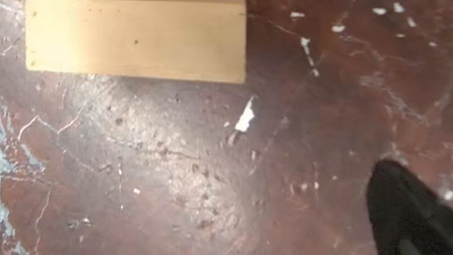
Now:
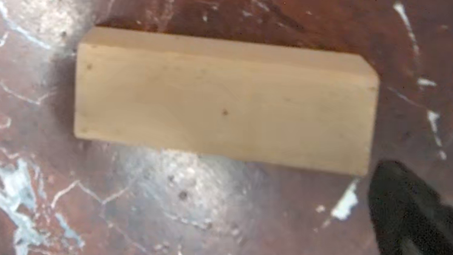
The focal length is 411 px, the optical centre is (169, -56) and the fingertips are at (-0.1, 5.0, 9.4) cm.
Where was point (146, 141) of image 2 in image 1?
[81, 70]
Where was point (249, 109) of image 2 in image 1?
[153, 37]
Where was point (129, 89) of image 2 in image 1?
[64, 29]
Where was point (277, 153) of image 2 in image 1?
[177, 70]
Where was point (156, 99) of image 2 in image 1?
[85, 35]
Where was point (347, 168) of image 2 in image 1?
[229, 78]
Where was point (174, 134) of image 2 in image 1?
[100, 61]
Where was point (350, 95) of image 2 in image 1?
[226, 20]
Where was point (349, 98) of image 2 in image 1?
[225, 23]
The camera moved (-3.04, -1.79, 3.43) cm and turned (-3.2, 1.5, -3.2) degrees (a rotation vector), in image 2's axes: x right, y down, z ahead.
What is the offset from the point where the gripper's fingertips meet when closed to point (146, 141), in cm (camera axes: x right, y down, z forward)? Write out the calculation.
In image 1: (81, 70)
Lens distortion: small
Without the rotation = (81, 70) rotated by (3.2, -1.5, 3.2) degrees = (65, 41)
Parallax in y = 41 - 141 = -100 px
Pixels from centre = 41 - (-56) = 97 px
Depth = (focal length * move down - pixels from centre * move ahead) / parallax = (411 * (-1.79) - 97 * 3.43) / (-100) = (-735.69 - 332.71) / (-100) = -1068.4 / (-100) = 10.7 cm
Right of the camera: about -0.6 cm
Down from the camera: about 4.8 cm
Offset = (right, down, depth) - fingertips = (-0.6, 4.8, 10.7) - (-0.1, 5.0, 9.4) = (-0.5, -0.2, 1.3) cm
If I closed now, would that point be between the fingertips? maybe
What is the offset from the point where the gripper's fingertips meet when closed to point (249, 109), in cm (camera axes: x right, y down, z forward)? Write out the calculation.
In image 1: (153, 37)
Lens distortion: small
Without the rotation = (153, 37) rotated by (3.2, -1.5, 3.2) degrees = (138, 12)
Parallax in x = 138 - 249 = -111 px
Pixels from centre = 138 - 169 = -31 px
Depth = (focal length * move right - pixels from centre * move ahead) / parallax = (411 * (-3.04) - (-31) * 3.43) / (-111) = (-1249.44 - (-106.33)) / (-111) = -1143.11 / (-111) = 10.3 cm
Right of the camera: about 2.0 cm
Down from the camera: about 3.9 cm
Offset = (right, down, depth) - fingertips = (2.0, 3.9, 10.3) - (-0.1, 5.0, 9.4) = (2.1, -1.1, 0.9) cm
If I closed now, would that point be between the fingertips? maybe
